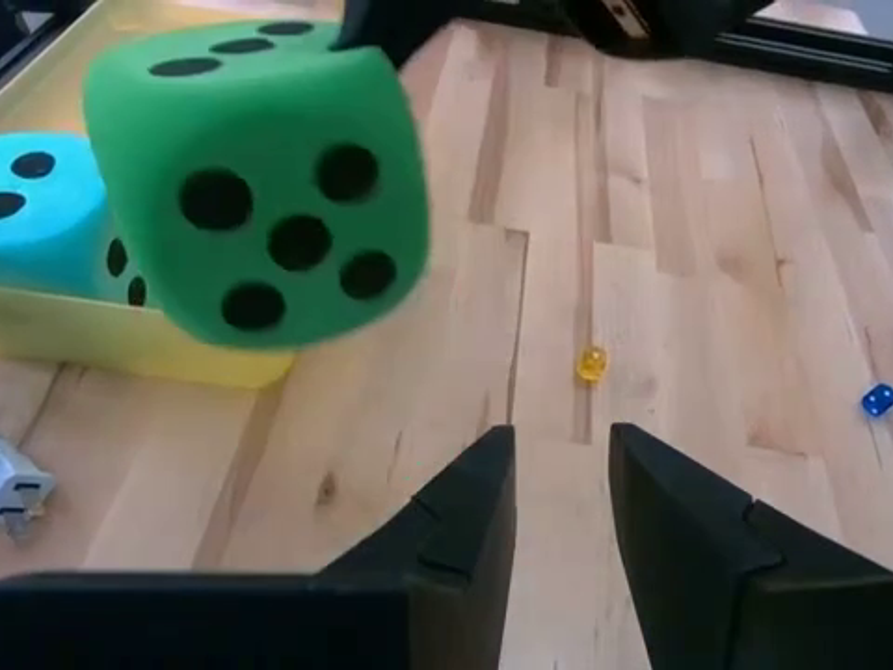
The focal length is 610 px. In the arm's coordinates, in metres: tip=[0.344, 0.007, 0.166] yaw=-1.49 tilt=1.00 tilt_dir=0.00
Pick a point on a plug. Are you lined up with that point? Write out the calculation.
Plug: pixel (19, 484)
Where the gripper would land, going straight down: (483, 642)
Offset right in the image: about -0.196 m
Offset up in the image: about 0.051 m
Image right, in the arm's axes = (cos(yaw), sin(yaw)) = (cos(-1.49), sin(-1.49)) = (0.081, -0.997)
Image up, in the arm's axes = (-sin(yaw), cos(yaw)) = (0.997, 0.081)
Move = offset right * image right + offset up * image up = -0.196 * (0.081, -0.997) + 0.051 * (0.997, 0.081) = (0.035, 0.200) m
New position = tip + move = (0.344, 0.007) + (0.035, 0.200) = (0.379, 0.207) m
Distance to move = sqrt(0.035^2 + 0.200^2) = 0.203 m
Lined up (within 0.02 m)? 0.203 >= 0.02, so no
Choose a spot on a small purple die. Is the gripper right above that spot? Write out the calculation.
Small purple die: pixel (880, 399)
Where the gripper would land, going straight down: (483, 642)
Offset right in the image: about 0.225 m
Offset up in the image: about 0.130 m
Image right, in the arm's axes = (cos(yaw), sin(yaw)) = (cos(-1.49), sin(-1.49)) = (0.081, -0.997)
Image up, in the arm's axes = (-sin(yaw), cos(yaw)) = (0.997, 0.081)
Move = offset right * image right + offset up * image up = 0.225 * (0.081, -0.997) + 0.130 * (0.997, 0.081) = (0.148, -0.214) m
New position = tip + move = (0.344, 0.007) + (0.148, -0.214) = (0.492, -0.207) m
Distance to move = sqrt(0.148^2 + (-0.214)^2) = 0.260 m
Lined up (within 0.02 m)? 0.260 >= 0.02, so no
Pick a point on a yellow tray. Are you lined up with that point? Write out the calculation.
Yellow tray: pixel (8, 322)
Where the gripper would land, going straight down: (483, 642)
Offset right in the image: about -0.218 m
Offset up in the image: about 0.116 m
Image right, in the arm's axes = (cos(yaw), sin(yaw)) = (cos(-1.49), sin(-1.49)) = (0.081, -0.997)
Image up, in the arm's axes = (-sin(yaw), cos(yaw)) = (0.997, 0.081)
Move = offset right * image right + offset up * image up = -0.218 * (0.081, -0.997) + 0.116 * (0.997, 0.081) = (0.098, 0.227) m
New position = tip + move = (0.344, 0.007) + (0.098, 0.227) = (0.442, 0.234) m
Distance to move = sqrt(0.098^2 + 0.227^2) = 0.247 m
Lined up (within 0.02 m)? 0.247 >= 0.02, so no
